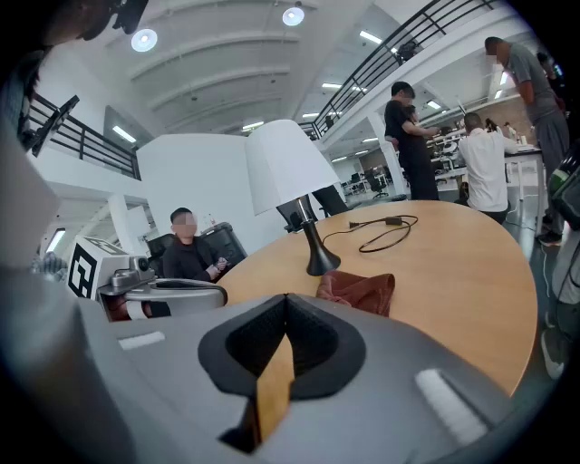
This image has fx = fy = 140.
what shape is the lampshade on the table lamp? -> A tapered cone with a flat top
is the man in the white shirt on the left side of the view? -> No, he's on the right.
How far away does pixel 333,238 sit from the point where this was shot (m)? Just the number. -> 0.513
For this image, determine the depth of pixel 207,188. Give it in m. Just the number. -> 2.300
Order the lamp at 288,177 and pixel 229,235 by distance to the camera: which is closest? -> lamp at 288,177
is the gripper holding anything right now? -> No, its jaws look open and empty, with just the tabletop showing between them.
What's the distance from my viewpoint to pixel 171,269 (m)? Just the number. -> 0.760
